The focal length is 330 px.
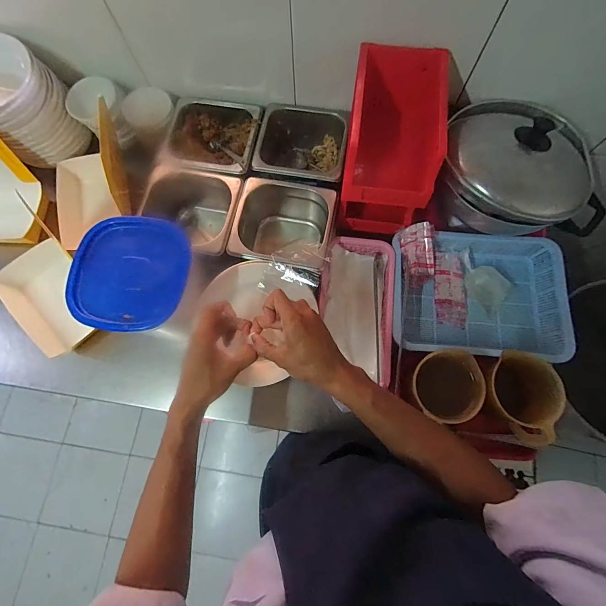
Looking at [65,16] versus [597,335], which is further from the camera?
[597,335]

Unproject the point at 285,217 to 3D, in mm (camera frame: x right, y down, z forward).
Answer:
(-37, -178, 681)

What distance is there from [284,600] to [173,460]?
0.216 m

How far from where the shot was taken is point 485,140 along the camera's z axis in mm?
513

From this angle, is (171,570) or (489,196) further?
(489,196)

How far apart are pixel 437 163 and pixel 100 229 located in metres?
0.492

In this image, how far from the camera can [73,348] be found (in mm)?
609

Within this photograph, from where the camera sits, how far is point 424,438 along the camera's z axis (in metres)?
0.383

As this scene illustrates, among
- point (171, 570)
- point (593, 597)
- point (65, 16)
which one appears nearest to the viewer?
point (593, 597)

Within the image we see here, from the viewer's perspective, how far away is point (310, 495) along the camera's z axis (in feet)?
1.086

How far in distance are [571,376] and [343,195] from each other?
128.0 cm

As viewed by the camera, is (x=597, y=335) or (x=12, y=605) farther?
(x=12, y=605)

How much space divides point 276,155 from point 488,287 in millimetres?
490

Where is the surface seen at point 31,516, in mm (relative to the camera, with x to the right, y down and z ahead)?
(-1060, 835, 1282)

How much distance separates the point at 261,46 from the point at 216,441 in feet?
4.248

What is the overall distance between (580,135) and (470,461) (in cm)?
56.3

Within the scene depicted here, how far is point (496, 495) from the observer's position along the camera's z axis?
0.352 meters

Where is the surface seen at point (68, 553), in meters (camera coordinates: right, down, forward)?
(-0.885, 0.947, 1.239)

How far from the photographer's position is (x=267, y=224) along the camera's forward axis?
26.64 inches

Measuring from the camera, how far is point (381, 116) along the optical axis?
1.910 ft

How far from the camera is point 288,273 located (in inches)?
21.40

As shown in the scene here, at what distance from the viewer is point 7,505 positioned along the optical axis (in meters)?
1.302

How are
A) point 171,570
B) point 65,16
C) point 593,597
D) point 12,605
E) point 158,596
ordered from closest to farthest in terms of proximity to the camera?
point 593,597
point 158,596
point 171,570
point 65,16
point 12,605
